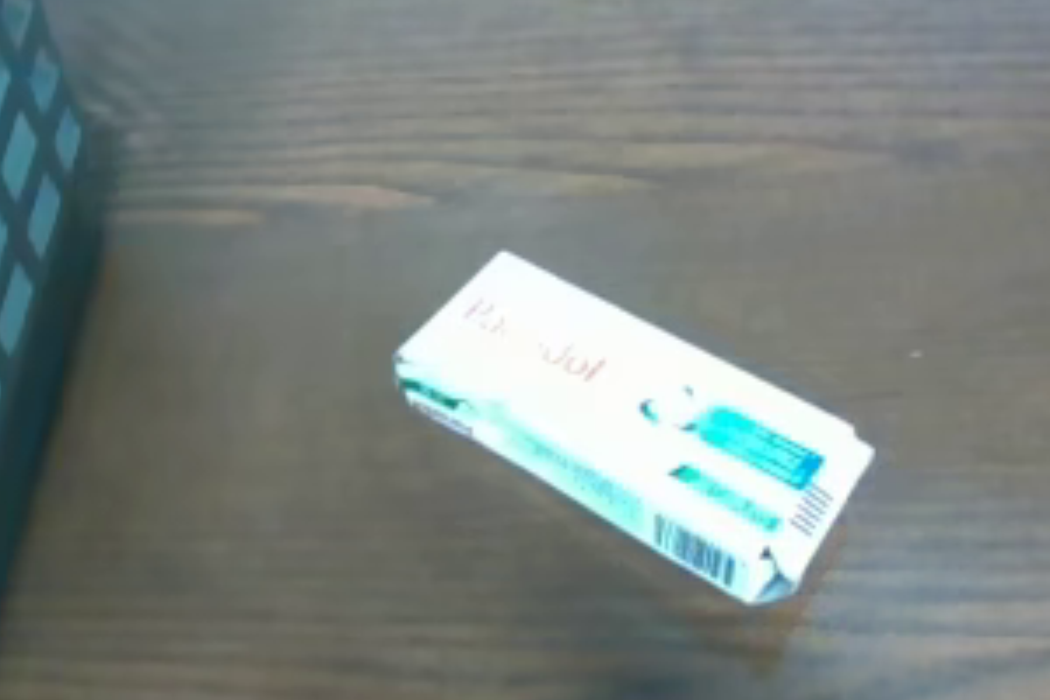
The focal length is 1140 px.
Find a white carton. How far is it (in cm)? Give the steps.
Location: (701, 460)
Edges: (579, 501), (675, 338)
Size in the image = sqrt((675 - 579)^2 + (501 - 338)^2) = 189 px
Actual size: about 5.4 cm
Distance from the camera = focal length * actual size / size in the image = 1140 * 5.4 / 189 = 32.6 cm
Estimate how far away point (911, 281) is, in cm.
36.1
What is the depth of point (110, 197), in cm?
41.1
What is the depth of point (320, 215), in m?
0.40
